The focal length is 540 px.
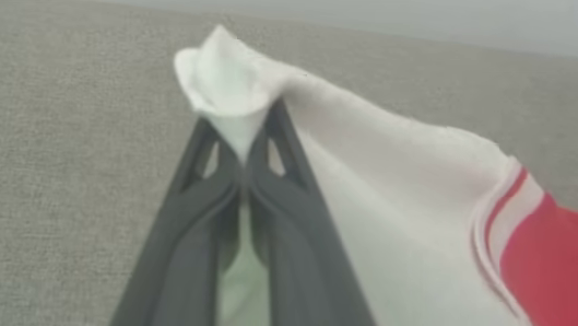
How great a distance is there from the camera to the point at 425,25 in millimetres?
662

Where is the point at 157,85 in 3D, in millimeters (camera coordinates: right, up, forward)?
(-81, 48, 327)

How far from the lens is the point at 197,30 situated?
390 mm

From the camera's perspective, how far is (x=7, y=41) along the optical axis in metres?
0.33

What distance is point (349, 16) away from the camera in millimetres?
631

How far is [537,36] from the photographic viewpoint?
70.6 cm

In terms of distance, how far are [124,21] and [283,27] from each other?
12.6 cm

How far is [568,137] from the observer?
1.266 feet

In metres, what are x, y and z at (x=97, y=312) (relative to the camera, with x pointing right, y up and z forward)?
(-0.076, -0.058, 0.222)

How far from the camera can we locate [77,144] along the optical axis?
278mm

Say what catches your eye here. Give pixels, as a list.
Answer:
- white sleeve (228,88)

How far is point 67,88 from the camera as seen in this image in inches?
12.13

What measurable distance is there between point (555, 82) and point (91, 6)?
1.256 ft
